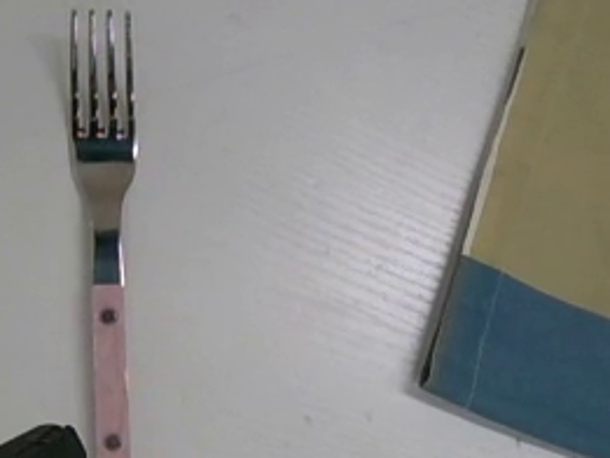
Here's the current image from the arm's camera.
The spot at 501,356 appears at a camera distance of thirty-seven centimetres.
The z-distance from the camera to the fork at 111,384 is thirty-four centimetres.
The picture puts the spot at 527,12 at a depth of forty-one centimetres.
